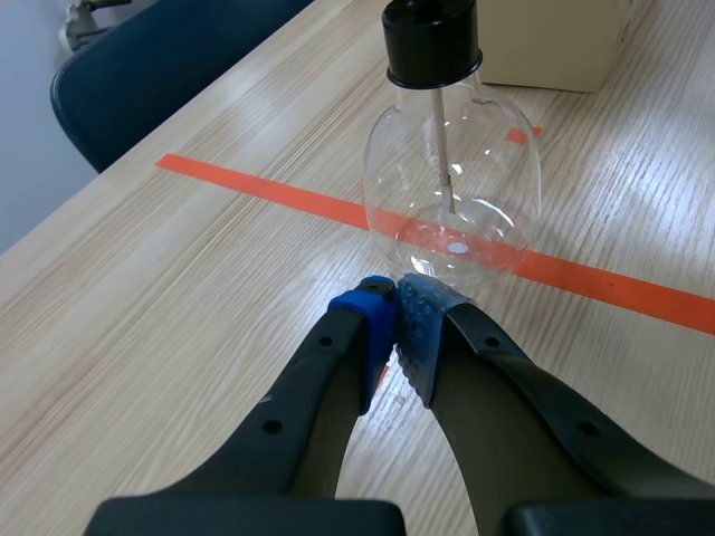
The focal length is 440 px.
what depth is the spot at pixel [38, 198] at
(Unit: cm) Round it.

Estimated at 166 cm.

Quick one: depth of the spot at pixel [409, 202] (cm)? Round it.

21 cm, roughly.

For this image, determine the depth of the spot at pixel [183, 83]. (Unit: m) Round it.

About 0.54 m.

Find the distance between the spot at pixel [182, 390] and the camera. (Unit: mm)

That's 255 mm.

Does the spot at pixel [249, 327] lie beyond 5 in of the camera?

Yes.

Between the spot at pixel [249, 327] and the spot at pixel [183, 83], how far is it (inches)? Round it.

My estimate is 16 in.

